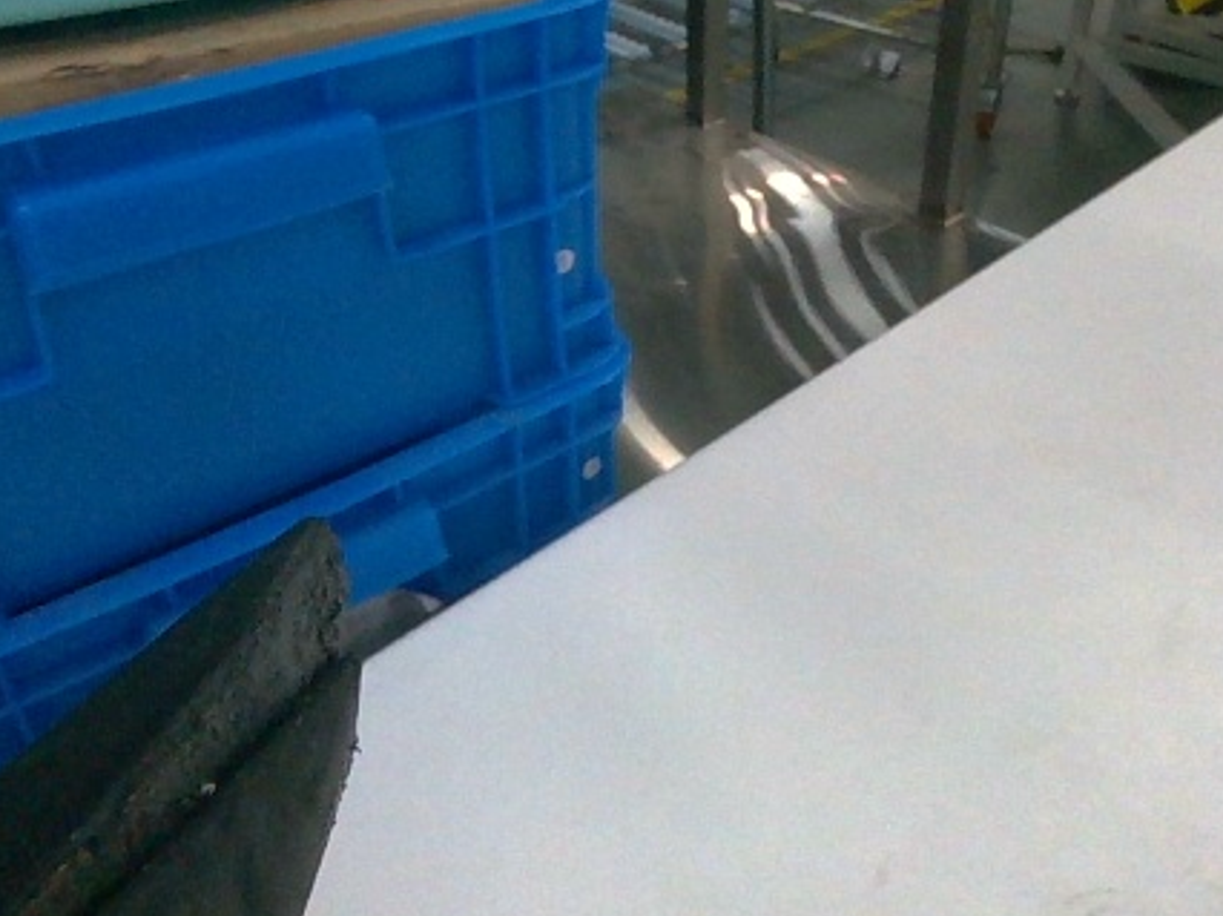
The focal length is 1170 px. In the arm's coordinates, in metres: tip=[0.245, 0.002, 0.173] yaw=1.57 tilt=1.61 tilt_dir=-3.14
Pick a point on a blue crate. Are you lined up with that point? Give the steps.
Blue crate: at (96, 328)
Where the gripper would land if lowered straight down: below the image
Gap right in the image ≈ -0.197 m
Gap up in the image ≈ 0.224 m
Image right, in the arm's axes = (cos(yaw), sin(yaw)) = (cos(1.57), sin(1.57)) = (0.001, 1.000)
Image up, in the arm's axes = (-sin(yaw), cos(yaw)) = (-1.000, 0.001)
Move = gap right × image right + gap up × image up = -0.197 × (0.001, 1.000) + 0.224 × (-1.000, 0.001) = (-0.224, -0.197) m
Target = tip + move = (0.245, 0.002) + (-0.224, -0.197) = (0.021, -0.195) m
Distance to move = √((-0.224)² + (-0.197)²) = 0.298 m
Lined up (within 0.02 m)? 0.298 ≥ 0.02, so no
